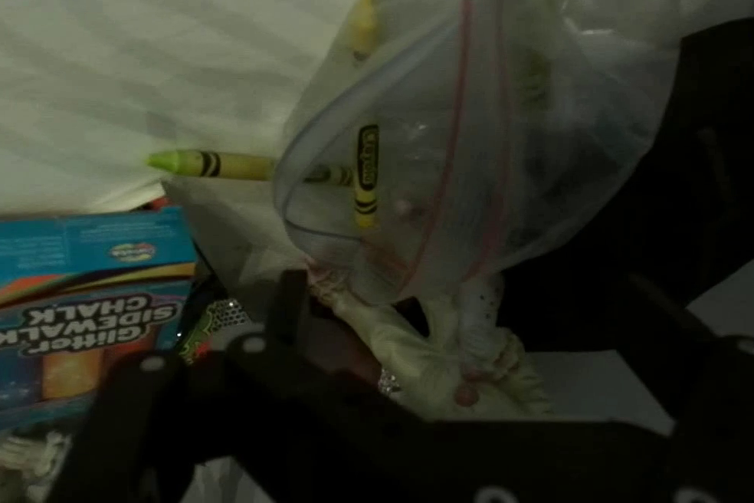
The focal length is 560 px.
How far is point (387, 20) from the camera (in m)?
0.169
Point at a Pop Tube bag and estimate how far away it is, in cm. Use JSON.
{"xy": [557, 95], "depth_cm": 19.2}
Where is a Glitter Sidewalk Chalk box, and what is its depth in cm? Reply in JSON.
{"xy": [8, 306], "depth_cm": 15.8}
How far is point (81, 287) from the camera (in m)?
0.165
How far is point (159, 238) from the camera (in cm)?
17.7
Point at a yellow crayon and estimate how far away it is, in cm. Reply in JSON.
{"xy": [366, 174], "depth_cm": 19.4}
